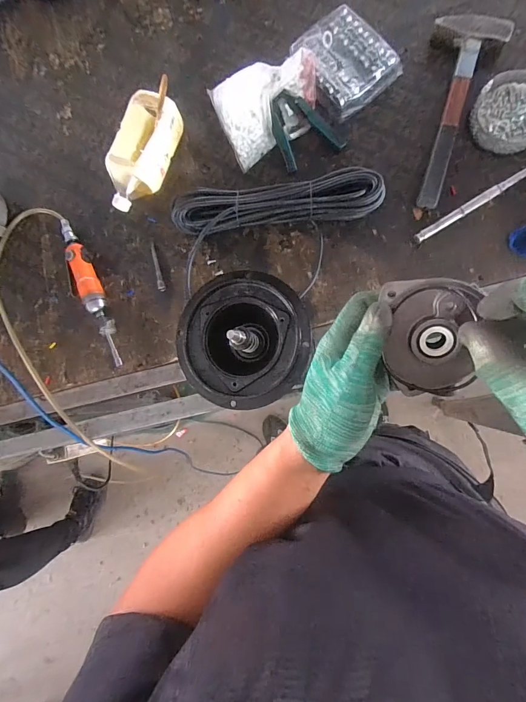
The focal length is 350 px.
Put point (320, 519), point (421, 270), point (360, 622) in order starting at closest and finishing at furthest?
point (360, 622), point (320, 519), point (421, 270)

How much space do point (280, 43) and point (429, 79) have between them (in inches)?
11.72

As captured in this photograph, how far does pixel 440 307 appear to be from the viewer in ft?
0.863

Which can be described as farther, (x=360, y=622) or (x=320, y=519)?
(x=320, y=519)

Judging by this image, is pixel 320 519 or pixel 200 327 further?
pixel 200 327

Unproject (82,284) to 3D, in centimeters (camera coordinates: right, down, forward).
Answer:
(-33.9, -12.4, 66.0)

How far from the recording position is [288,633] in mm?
191

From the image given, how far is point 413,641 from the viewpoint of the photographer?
173 mm

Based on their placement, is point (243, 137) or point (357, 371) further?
point (243, 137)

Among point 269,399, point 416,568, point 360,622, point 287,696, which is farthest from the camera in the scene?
point 269,399

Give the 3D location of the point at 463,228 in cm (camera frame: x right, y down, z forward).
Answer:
(34.5, -21.1, 60.7)

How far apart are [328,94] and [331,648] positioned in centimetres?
78.3

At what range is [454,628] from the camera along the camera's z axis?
177 millimetres

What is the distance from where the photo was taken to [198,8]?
0.726m

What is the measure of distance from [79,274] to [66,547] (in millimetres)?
1292

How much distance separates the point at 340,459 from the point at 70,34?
1.037 m

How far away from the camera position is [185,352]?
0.378 m

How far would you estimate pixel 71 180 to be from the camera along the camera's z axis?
72.6 cm

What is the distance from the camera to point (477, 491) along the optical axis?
1.260 feet

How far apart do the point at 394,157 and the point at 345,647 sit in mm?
689

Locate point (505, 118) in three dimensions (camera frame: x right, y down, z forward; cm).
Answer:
(41.9, -40.2, 60.9)

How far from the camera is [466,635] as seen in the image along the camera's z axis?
6.80 inches

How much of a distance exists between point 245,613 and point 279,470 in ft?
0.333
